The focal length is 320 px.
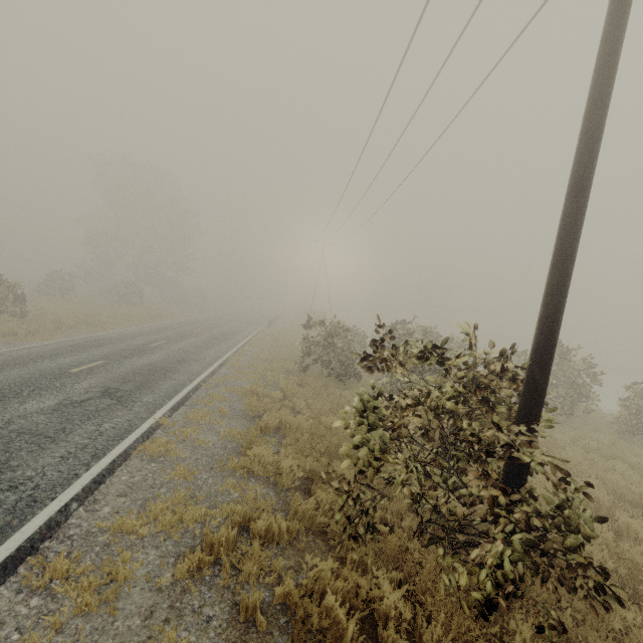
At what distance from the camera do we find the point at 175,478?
5945mm

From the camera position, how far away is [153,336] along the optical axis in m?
19.1

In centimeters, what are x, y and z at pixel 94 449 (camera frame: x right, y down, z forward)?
(-441, 249, 626)

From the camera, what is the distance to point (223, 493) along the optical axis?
19.1 feet

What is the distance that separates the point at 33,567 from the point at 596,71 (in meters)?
9.11

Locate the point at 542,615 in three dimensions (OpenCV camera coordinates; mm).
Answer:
(2864, 3817, 4176)

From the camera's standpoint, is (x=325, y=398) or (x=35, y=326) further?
(x=35, y=326)

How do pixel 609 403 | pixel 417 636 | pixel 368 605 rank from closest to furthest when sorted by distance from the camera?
pixel 417 636 → pixel 368 605 → pixel 609 403

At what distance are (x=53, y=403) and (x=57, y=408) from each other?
359 mm

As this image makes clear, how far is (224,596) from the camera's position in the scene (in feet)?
12.7

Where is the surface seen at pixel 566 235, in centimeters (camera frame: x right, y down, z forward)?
(306, -107, 402)

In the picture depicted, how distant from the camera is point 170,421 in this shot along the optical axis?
837 cm

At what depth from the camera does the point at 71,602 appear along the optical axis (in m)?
3.53

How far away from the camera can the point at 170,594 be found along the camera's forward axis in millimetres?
3791

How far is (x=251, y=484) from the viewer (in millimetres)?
6055

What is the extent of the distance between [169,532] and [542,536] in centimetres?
496

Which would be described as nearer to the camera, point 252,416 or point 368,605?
point 368,605

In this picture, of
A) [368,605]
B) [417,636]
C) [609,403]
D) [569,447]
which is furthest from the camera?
[609,403]

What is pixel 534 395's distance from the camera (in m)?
4.09

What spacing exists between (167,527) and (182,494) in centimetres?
59
